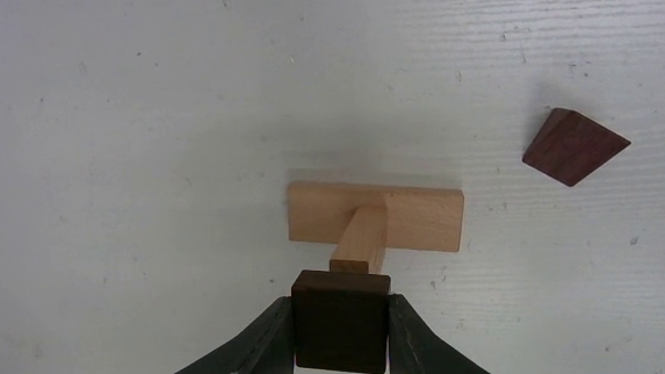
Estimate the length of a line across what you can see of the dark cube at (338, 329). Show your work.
Physical size: about 3.1 cm
Edge pixels: (336, 369), (341, 273)
Apparent size = sqrt((341 - 336)^2 + (369 - 273)^2) = 96 px
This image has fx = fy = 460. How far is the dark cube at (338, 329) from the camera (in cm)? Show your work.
Depth = focal length * physical size / apparent size = 460 * 3.1 / 96 = 14.9 cm
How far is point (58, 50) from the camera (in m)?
0.242
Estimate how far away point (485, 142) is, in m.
0.227
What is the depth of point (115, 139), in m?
0.254
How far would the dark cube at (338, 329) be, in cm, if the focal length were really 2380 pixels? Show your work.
Depth = focal length * physical size / apparent size = 2380 * 3.1 / 96 = 76.9 cm
